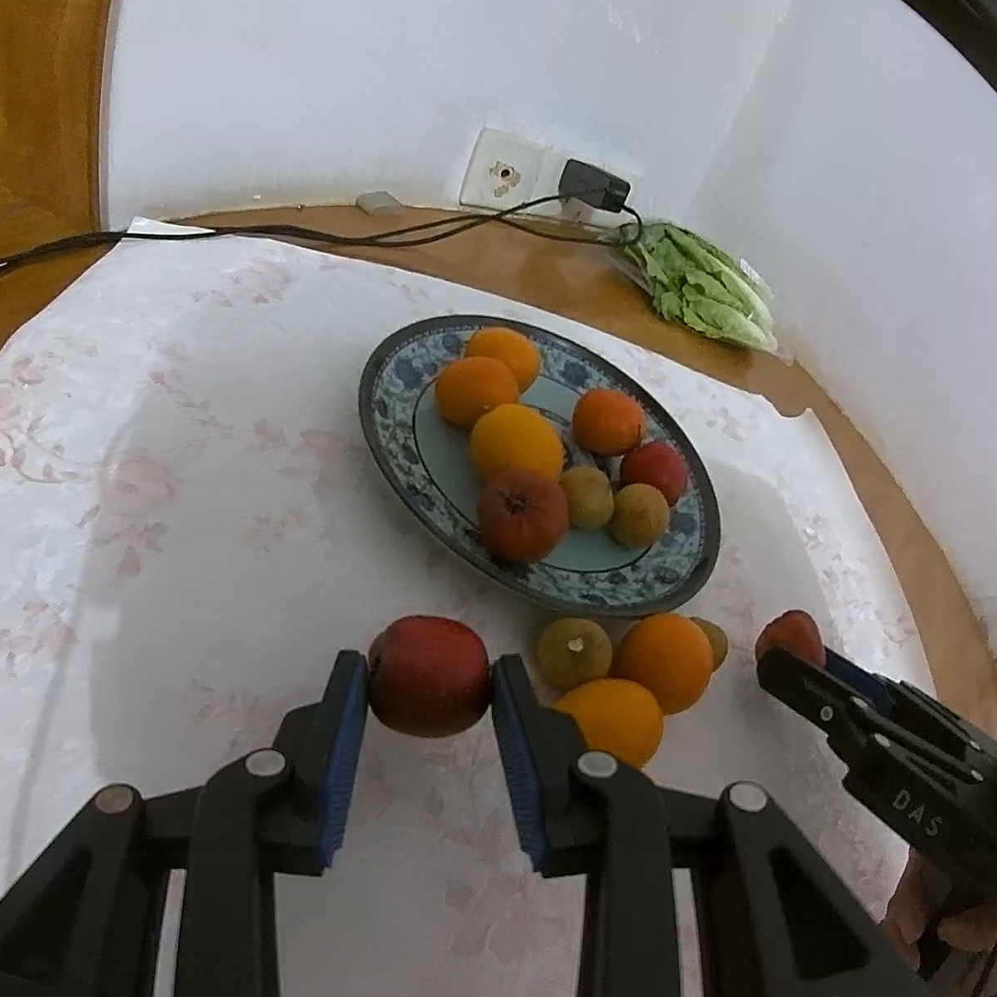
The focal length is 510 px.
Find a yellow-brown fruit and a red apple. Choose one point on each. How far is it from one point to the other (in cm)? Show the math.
Yellow-brown fruit: at (585, 484), depth ~ 19.0 cm
Red apple: at (429, 686), depth ~ 11.1 cm
Gap across the image ~ 8.2 cm
Depth gap = 19.0 - 11.1 = 7.9 cm
Straight-line distance = sqrt(gap across the image**2 + depth gap**2) = sqrt(8.2**2 + 7.9**2) = 11.4 cm
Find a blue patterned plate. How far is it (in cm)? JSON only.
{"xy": [590, 574], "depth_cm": 18.8}
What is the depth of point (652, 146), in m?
0.45
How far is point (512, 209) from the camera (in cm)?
43.9
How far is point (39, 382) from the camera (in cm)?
17.3
